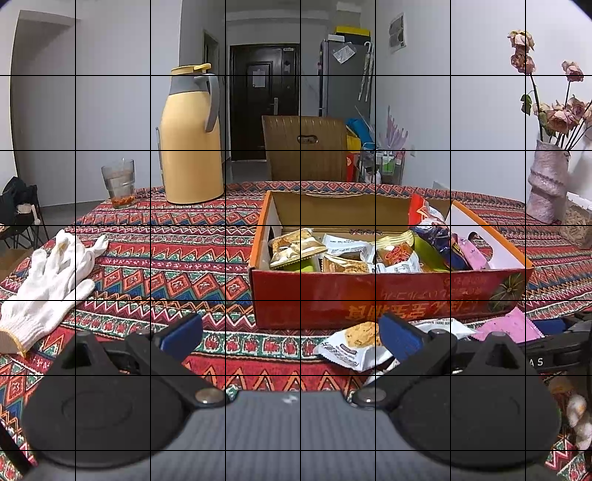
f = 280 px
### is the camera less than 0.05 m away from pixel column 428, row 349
no

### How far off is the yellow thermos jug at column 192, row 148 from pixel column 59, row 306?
Roughly 0.41 m.

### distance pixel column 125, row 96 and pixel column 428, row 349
Roughly 3.17 m.

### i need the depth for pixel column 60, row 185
It's about 2.53 m away.

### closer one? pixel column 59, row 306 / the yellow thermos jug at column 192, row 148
It's pixel column 59, row 306.

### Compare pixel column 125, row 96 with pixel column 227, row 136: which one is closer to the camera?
Pixel column 125, row 96 is the nearer one.

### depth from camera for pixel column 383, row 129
Estimated at 2.41 m.

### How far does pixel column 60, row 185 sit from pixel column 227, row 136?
Approximately 2.88 m.

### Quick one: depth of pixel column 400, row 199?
The camera is 0.43 m from pixel column 400, row 199.

